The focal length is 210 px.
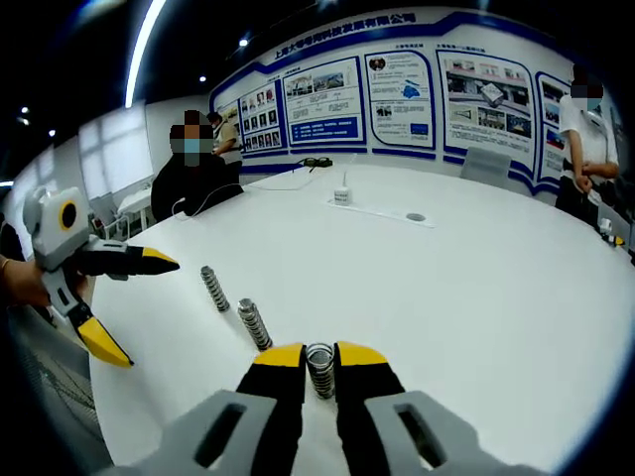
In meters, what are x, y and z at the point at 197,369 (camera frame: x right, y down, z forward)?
(-0.116, 0.117, 0.146)

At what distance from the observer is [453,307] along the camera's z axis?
0.187 metres

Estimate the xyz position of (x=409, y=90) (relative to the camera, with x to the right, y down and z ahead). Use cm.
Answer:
(84.9, -149.0, 146.8)

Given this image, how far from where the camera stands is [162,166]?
3.158 m

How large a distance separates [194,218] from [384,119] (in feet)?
6.659

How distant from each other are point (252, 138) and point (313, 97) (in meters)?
1.471

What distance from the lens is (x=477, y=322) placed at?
0.162 metres

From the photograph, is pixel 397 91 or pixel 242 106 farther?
pixel 242 106

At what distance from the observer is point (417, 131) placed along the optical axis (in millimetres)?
1659

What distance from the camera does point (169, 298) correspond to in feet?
0.766

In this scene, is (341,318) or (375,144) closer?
(341,318)

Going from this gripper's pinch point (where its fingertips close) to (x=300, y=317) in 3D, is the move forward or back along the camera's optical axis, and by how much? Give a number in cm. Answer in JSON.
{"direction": "forward", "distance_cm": 7.9}

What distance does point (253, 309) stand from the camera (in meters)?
0.149

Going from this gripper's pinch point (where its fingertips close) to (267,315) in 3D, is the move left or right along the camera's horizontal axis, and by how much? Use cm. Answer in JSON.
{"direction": "left", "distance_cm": 6.1}

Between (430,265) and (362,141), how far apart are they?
7.213 ft

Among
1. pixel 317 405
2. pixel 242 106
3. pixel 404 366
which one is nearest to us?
pixel 317 405

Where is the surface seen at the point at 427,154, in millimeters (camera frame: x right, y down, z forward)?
(1037, -892, 1716)

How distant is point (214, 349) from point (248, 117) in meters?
3.747

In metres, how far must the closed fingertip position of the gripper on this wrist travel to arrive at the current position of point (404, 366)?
0.078

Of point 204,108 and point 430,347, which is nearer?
point 430,347

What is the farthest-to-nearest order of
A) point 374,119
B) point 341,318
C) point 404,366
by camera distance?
point 374,119 → point 341,318 → point 404,366

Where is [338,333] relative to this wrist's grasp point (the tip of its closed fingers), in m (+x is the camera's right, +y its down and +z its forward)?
(0.013, 0.021, 0.058)

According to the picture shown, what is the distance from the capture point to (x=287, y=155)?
9.410ft

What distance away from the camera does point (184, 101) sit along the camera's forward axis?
2.962 metres

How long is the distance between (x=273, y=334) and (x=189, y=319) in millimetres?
113

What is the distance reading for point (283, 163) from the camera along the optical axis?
2998mm

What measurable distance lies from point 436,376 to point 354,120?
2.410m
